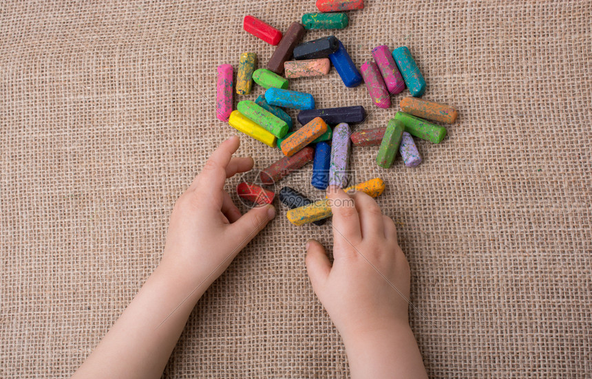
1. How far are the dark blue crayon @ x=334, y=115 and the blue crayon @ x=409, y=71 from each other? Round it. Reply in plain English.
A straight line from the dark blue crayon @ x=334, y=115 to the blue crayon @ x=409, y=71 would be 6 cm long.
2. What does the pink crayon @ x=224, y=93 measure across? Round it. Reply in plain English.
The breadth of the pink crayon @ x=224, y=93 is about 1 cm.
3. Along the viewing direction, how far away is the purple crayon @ x=340, y=156? Round it. Reply in plain English.
The camera sees the purple crayon @ x=340, y=156 at a depth of 35 cm.
4. how long the maroon crayon @ x=286, y=166 is? Round it. Reply in plain English.
Tip to tip, the maroon crayon @ x=286, y=166 measures about 4 cm.
5. The dark blue crayon @ x=334, y=115: how long? Round it. Reply in plain English.
The real-world length of the dark blue crayon @ x=334, y=115 comes to approximately 5 cm.
